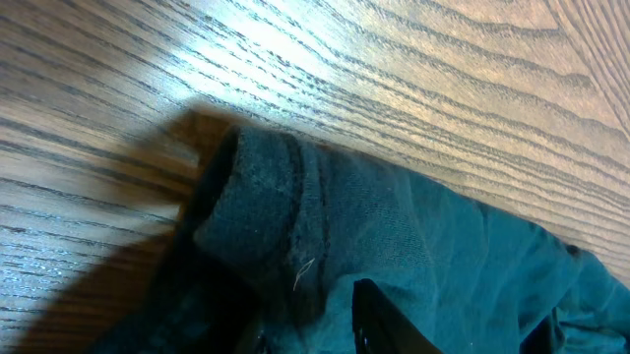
Q: To reach the dark garment at pixel (318, 217), how far do I go left or right, up or down, forward or back? (Unit: cm)
A: 0.2 cm to the right, 1.4 cm up, 1.8 cm forward.
